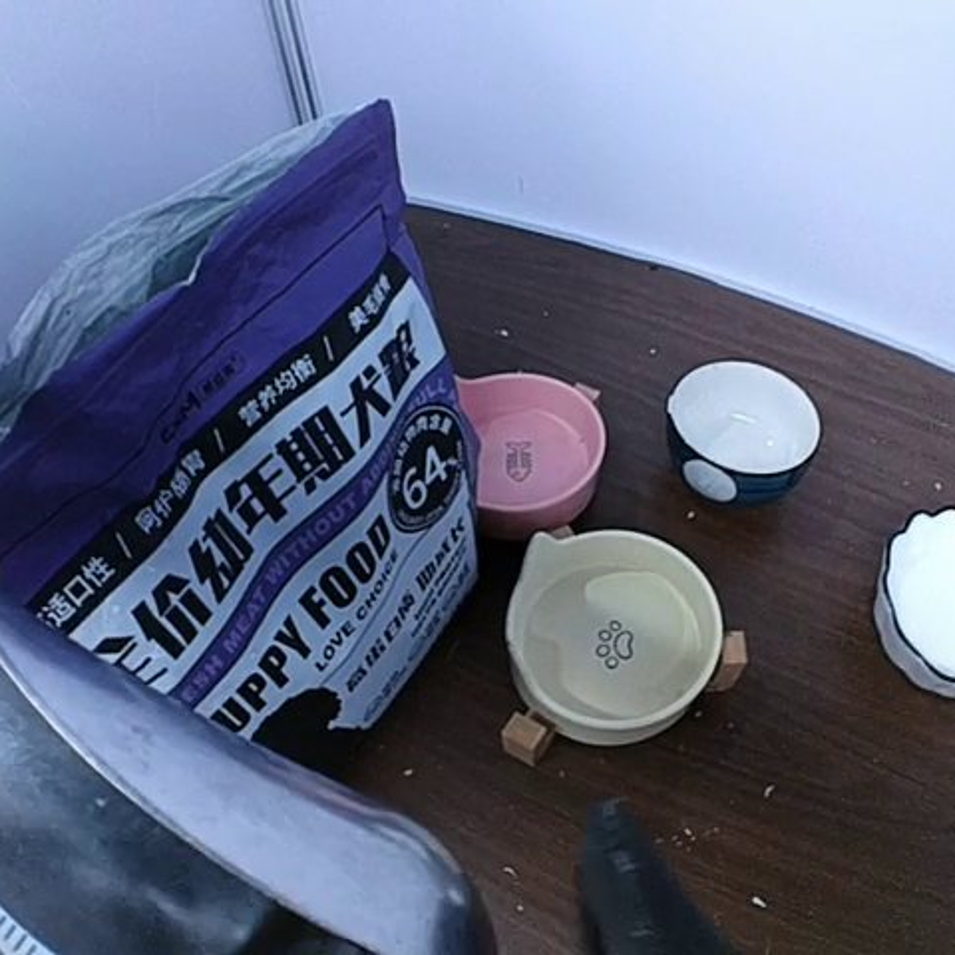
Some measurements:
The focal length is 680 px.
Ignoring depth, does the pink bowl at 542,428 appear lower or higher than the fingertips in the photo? higher
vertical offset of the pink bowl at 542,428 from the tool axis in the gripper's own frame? down 3.4 inches
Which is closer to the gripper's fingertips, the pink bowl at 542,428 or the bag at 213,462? bag
